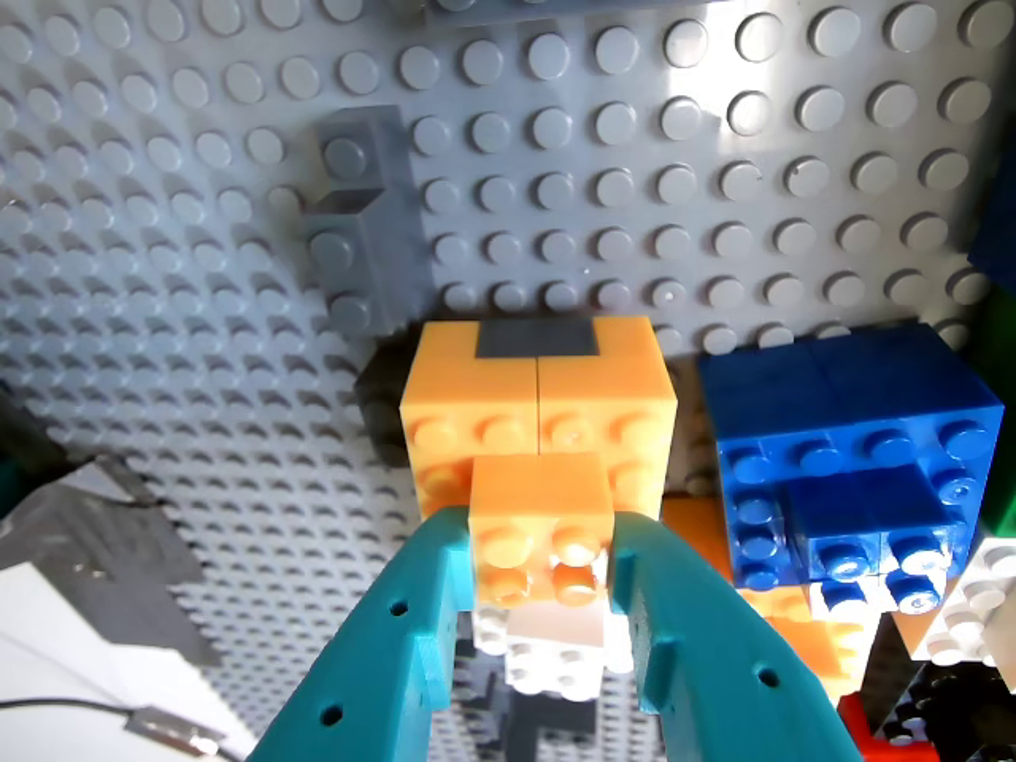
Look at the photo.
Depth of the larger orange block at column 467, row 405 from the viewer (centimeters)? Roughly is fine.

About 7 centimeters from the camera.

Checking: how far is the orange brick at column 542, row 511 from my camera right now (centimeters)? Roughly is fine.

Depth: 7 centimeters.

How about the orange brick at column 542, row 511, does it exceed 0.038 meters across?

no

